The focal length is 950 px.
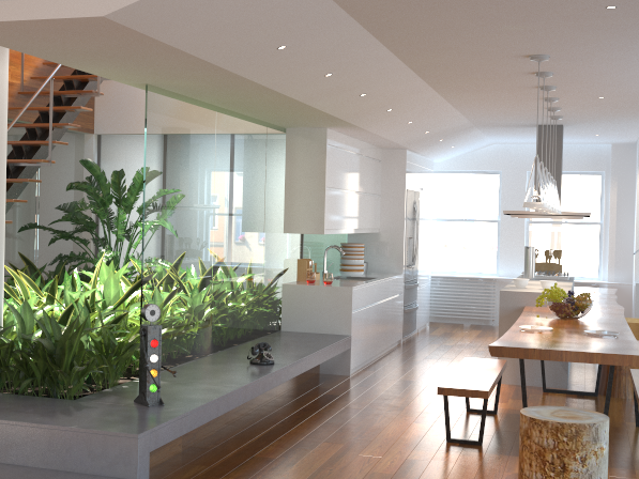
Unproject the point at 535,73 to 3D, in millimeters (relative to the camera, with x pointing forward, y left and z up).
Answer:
(6942, -1557, 1202)

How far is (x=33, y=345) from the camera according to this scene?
5.39 meters

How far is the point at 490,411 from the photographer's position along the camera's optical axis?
7194mm

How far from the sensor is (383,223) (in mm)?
11146

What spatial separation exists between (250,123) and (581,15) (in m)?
3.49

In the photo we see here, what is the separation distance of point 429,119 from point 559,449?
4929 mm

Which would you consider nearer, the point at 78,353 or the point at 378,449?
the point at 78,353

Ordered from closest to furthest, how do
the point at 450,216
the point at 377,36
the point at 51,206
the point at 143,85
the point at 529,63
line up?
1. the point at 377,36
2. the point at 143,85
3. the point at 529,63
4. the point at 51,206
5. the point at 450,216

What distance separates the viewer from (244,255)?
787 cm

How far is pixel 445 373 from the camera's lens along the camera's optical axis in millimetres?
9024

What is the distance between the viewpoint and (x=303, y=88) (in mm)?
6430

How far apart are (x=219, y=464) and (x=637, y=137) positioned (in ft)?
27.0

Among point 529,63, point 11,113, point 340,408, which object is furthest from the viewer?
point 11,113

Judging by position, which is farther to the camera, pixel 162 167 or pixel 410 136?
pixel 410 136

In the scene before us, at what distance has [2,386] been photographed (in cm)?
551

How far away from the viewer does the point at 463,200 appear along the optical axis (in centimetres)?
1362

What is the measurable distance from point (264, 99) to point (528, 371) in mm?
3560

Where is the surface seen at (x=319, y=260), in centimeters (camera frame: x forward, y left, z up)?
(1013, 0, -22)

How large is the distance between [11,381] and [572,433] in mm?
3412

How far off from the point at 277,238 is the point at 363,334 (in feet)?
4.25

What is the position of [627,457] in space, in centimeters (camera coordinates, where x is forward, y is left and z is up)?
(601, -190, -135)

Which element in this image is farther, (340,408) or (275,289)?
(275,289)

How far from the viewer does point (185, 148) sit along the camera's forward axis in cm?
663
